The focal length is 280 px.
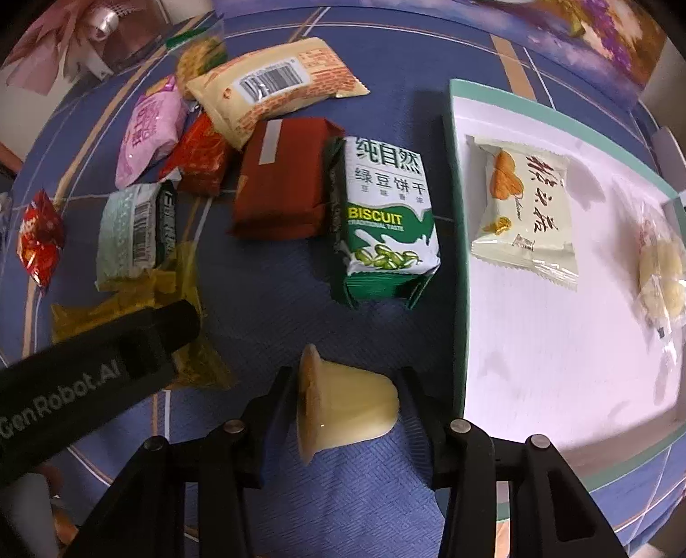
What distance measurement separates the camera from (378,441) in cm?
11.3

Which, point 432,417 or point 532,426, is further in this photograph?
point 532,426

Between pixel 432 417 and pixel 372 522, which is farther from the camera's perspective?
pixel 372 522

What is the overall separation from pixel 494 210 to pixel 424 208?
0.129 feet

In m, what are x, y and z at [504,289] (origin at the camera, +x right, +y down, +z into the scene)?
(0.082, 0.004, 0.125)

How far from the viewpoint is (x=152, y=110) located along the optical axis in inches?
5.21

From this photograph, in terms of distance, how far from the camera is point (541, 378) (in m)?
0.11

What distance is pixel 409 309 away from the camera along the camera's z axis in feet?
0.42

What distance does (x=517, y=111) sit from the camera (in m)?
0.13

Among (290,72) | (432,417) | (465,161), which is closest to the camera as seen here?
(432,417)

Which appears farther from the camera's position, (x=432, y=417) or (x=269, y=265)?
(x=269, y=265)

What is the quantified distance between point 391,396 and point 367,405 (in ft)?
0.04

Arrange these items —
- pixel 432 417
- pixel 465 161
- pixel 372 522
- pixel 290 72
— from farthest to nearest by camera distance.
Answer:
1. pixel 465 161
2. pixel 290 72
3. pixel 372 522
4. pixel 432 417

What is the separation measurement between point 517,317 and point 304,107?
0.18 m

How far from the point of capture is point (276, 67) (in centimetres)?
11.8

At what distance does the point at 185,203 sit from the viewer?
150mm

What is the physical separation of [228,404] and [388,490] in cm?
9.1

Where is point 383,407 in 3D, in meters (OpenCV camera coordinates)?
(0.017, 0.053, 0.106)

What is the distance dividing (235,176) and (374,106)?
10.1cm

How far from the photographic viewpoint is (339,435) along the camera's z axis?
0.319 feet

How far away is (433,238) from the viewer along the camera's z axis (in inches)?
4.32

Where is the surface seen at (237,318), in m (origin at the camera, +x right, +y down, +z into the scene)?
(-0.053, 0.019, 0.131)

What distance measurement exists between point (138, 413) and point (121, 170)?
16.5 cm
